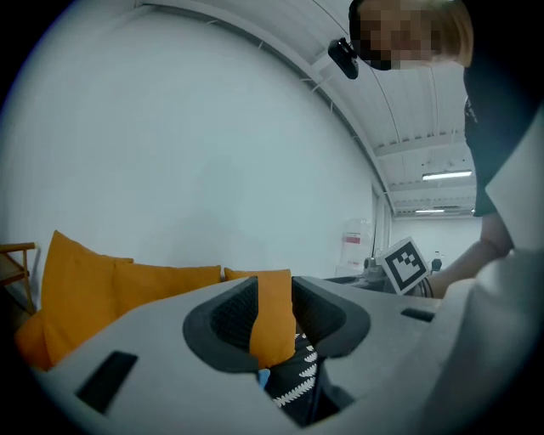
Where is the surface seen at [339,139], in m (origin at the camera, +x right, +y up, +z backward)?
(0.794, 0.925, -1.341)

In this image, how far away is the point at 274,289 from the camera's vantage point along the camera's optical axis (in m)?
0.564

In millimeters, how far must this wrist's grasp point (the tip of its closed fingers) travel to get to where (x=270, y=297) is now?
521

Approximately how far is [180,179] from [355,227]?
4.509 ft

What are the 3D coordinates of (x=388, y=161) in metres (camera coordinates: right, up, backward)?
(2.434, 1.170, -2.104)

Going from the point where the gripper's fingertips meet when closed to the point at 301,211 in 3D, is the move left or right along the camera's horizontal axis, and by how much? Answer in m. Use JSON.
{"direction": "right", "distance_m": 0.173}

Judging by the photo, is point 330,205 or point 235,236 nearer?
point 235,236

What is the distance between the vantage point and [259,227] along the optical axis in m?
0.657

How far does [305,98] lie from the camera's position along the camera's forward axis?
100.1 cm

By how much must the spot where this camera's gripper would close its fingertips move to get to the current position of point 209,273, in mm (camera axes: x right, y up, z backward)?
(-256, -171, -328)

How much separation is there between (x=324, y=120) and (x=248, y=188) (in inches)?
48.86

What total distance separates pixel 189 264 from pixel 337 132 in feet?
6.058

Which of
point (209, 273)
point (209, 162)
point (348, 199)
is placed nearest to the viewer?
point (209, 273)

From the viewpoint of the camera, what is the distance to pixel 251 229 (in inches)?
24.66

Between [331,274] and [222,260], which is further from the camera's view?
[331,274]

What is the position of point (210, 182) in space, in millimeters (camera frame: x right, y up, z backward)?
(-278, 145, -518)

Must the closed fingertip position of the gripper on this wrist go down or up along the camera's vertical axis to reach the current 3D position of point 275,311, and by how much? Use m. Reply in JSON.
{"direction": "down", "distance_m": 0.381}

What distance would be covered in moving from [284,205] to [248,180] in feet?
0.848

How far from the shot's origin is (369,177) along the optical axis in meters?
2.038

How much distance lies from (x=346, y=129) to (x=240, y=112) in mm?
1689

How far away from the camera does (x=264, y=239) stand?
67.0 cm

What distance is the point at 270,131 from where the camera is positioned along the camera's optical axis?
73.0 centimetres

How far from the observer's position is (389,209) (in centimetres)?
386.1

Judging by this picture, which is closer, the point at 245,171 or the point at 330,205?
the point at 245,171

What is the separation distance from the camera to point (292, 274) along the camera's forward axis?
775 mm

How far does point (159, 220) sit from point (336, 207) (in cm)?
127.8

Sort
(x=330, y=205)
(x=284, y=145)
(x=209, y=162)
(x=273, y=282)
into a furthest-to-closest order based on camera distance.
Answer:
(x=330, y=205)
(x=284, y=145)
(x=273, y=282)
(x=209, y=162)
